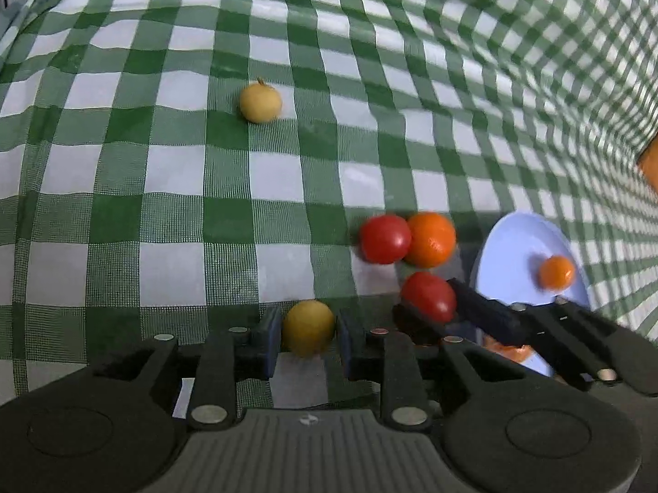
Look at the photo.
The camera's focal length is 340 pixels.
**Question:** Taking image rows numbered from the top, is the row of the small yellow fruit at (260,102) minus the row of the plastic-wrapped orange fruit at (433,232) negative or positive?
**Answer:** negative

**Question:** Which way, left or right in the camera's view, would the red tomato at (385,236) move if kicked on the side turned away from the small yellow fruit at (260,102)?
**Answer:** left

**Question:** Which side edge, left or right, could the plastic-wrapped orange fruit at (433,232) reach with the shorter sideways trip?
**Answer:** right

